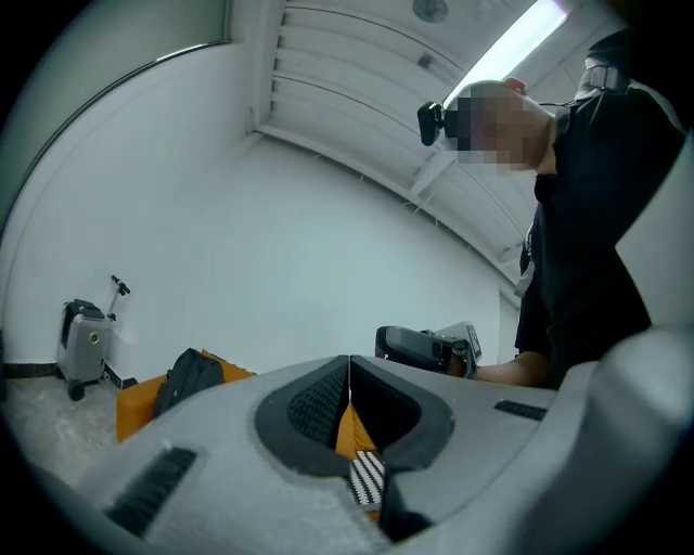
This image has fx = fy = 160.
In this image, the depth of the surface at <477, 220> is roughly 181 cm.
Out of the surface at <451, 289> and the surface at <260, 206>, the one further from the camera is the surface at <451, 289>.
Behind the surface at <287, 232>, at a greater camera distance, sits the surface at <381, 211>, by 41 cm.
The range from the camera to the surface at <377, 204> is 171 cm.
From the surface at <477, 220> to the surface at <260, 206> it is 256 cm.
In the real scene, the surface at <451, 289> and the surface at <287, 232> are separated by 187 cm, point to point.
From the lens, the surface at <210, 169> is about 113 cm away.
